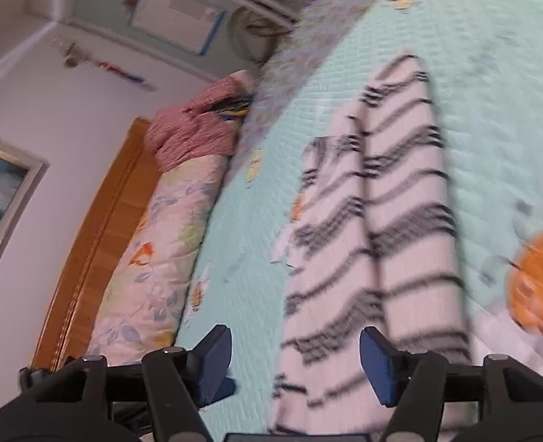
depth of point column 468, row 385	0.08 metres
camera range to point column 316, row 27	0.96 metres
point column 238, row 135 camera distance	1.45 metres
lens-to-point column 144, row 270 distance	1.07 metres
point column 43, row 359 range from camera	1.25 metres
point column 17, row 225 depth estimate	1.55 metres
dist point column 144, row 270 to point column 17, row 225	1.03 metres
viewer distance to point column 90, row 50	2.20 metres
